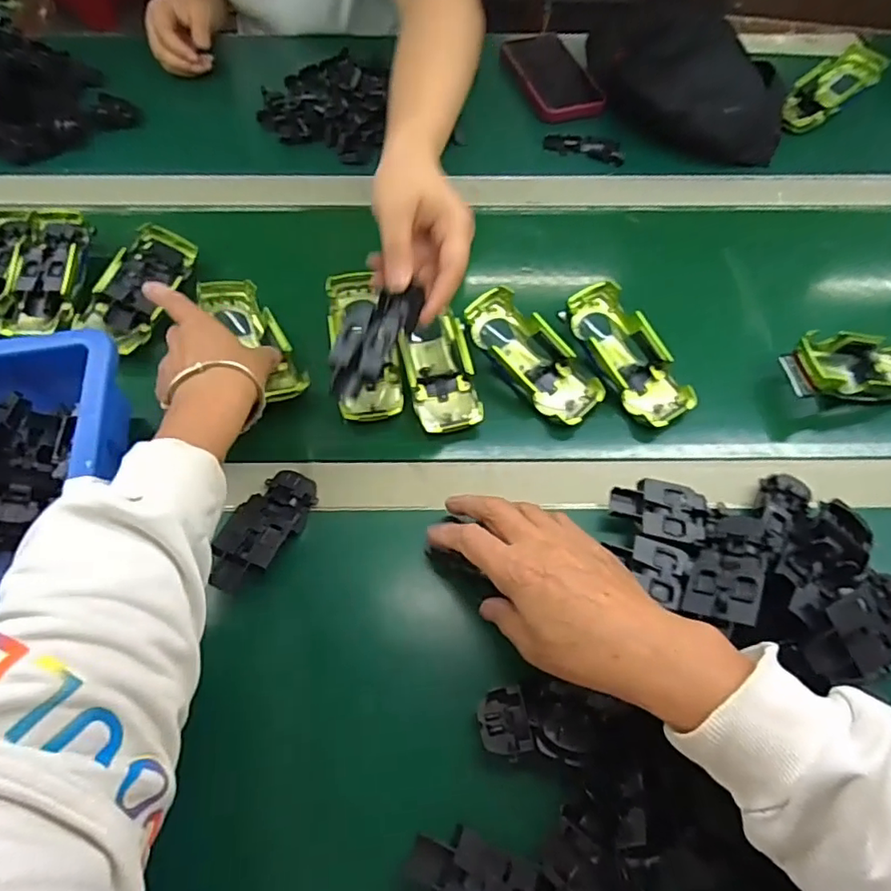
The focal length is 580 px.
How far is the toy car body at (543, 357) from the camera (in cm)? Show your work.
Opposite edges: (475, 299), (586, 417)
Physical size: about 14.0 cm
Size in pixels = sqrt((586 - 475)^2 + (417 - 299)^2) = 162 px
Depth = focal length * physical size / size in pixels = 580 * 14.0 / 162 = 50.1 cm
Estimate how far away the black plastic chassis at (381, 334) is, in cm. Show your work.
Opposite edges: (418, 286), (337, 399)
Physical size: about 9.8 cm
Size in pixels = sqrt((418 - 337)^2 + (399 - 286)^2) = 139 px
Depth = focal length * physical size / size in pixels = 580 * 9.8 / 139 = 40.9 cm
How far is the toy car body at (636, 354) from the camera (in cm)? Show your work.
Opposite edges: (582, 289), (675, 421)
Physical size: about 13.9 cm
Size in pixels = sqrt((675 - 582)^2 + (421 - 289)^2) = 161 px
Depth = focal length * physical size / size in pixels = 580 * 13.9 / 161 = 50.1 cm
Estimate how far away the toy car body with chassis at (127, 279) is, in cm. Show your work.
Opposite edges: (189, 241), (118, 353)
Physical size: about 12.1 cm
Size in pixels = sqrt((189 - 118)^2 + (353 - 241)^2) = 133 px
Depth = focal length * physical size / size in pixels = 580 * 12.1 / 133 = 52.8 cm
